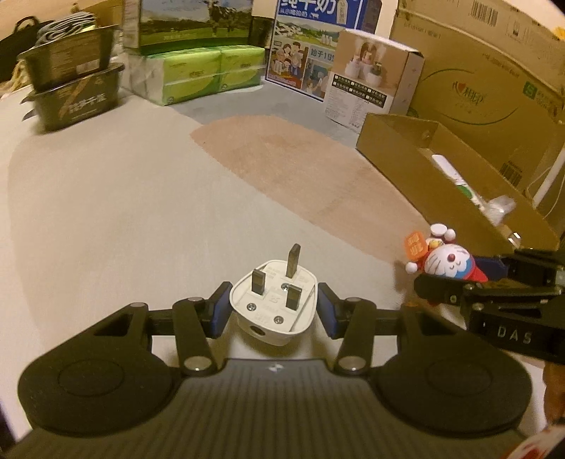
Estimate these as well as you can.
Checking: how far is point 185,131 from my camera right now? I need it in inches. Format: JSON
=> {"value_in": 14.1}
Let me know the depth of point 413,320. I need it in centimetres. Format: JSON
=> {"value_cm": 7.9}
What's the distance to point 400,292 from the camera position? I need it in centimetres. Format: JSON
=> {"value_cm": 21.5}
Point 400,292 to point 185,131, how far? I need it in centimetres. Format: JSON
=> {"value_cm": 34.7}
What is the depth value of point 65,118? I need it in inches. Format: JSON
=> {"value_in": 13.0}
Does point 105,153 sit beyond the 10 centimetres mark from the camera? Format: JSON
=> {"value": true}
